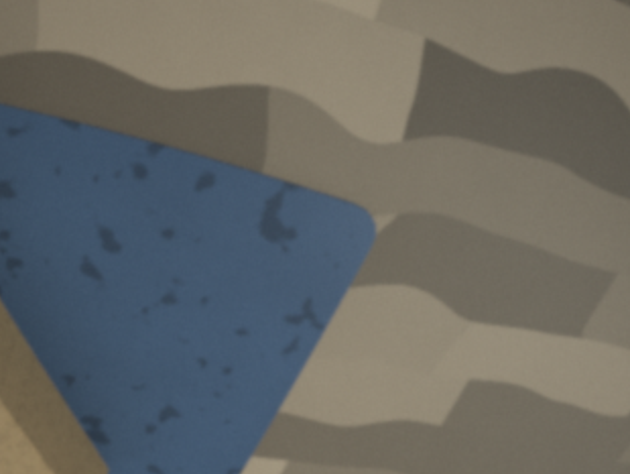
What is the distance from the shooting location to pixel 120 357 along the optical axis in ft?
0.638

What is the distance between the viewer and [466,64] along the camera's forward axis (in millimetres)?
160

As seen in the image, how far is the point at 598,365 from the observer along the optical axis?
22.0cm

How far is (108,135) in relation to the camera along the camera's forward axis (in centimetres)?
15.7

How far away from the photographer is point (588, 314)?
207mm

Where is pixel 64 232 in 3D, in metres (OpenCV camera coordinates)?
(-0.064, -0.002, 0.170)

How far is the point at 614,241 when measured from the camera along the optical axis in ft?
0.631

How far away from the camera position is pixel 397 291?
7.63 inches

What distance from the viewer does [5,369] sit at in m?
0.169

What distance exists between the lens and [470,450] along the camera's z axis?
0.237 m
